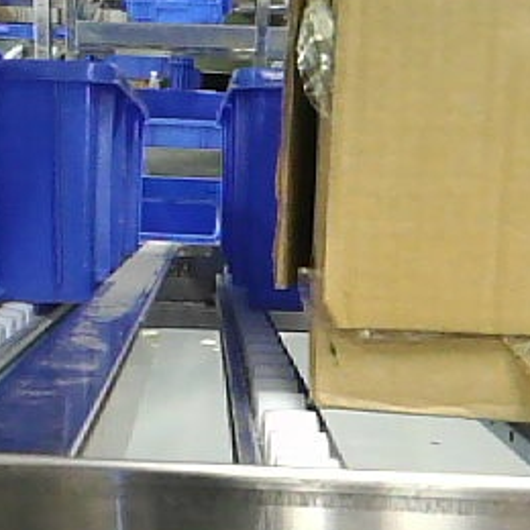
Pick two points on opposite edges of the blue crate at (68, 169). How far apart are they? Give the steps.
Physical size ≈ 17.0 cm
Edge pixels: (68, 62), (68, 300)
Size in pixels = 300 - 62 = 238 px
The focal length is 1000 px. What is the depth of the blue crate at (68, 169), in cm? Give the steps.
Distance = focal length · physical size / size in pixels = 1000 · 17.0 / 238 = 71.4 cm
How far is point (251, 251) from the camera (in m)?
0.73
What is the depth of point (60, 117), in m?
0.70
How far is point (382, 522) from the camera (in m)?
0.24
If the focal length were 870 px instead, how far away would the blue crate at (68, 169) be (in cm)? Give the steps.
Distance = focal length · physical size / size in pixels = 870 · 17.0 / 238 = 62.1 cm
